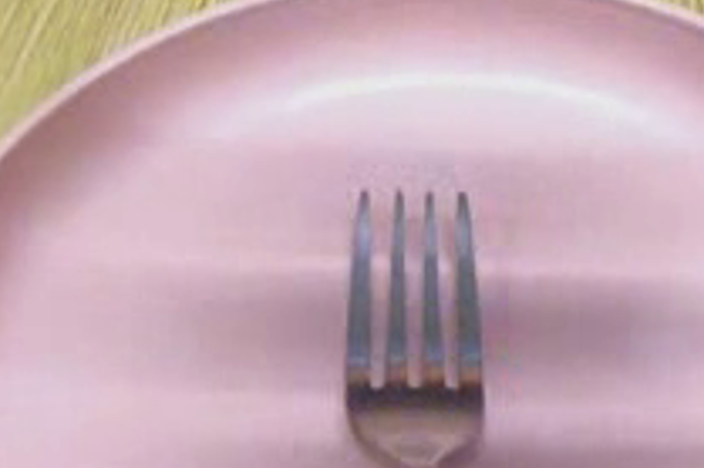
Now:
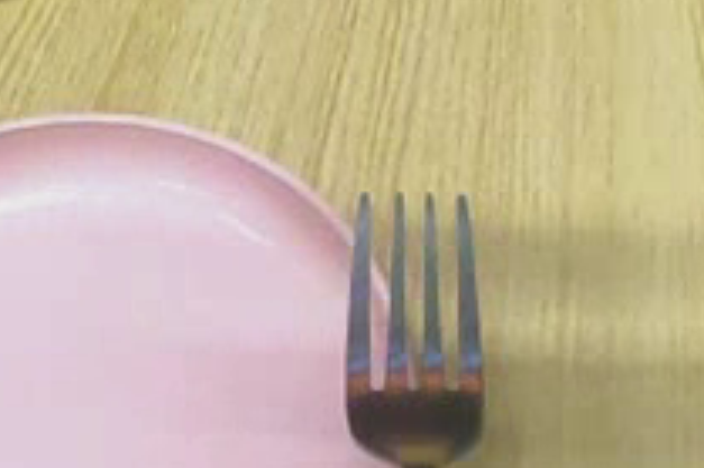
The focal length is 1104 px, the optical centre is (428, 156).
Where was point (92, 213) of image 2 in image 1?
[436, 107]
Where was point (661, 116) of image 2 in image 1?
out of view
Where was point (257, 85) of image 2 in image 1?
out of view
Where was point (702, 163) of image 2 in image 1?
out of view
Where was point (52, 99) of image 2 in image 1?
out of view
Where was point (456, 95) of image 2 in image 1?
out of view
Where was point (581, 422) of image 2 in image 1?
out of view
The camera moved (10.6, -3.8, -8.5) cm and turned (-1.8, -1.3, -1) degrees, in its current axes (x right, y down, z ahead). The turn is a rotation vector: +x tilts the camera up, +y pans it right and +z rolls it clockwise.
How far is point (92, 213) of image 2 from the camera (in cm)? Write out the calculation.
Match in image 1: (436, 107)
Lens distortion: too large to triangulate
Depth: about 31.4 cm
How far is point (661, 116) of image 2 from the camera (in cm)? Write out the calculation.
Match in image 1: out of view, so can't triangulate
Depth: about 35.0 cm
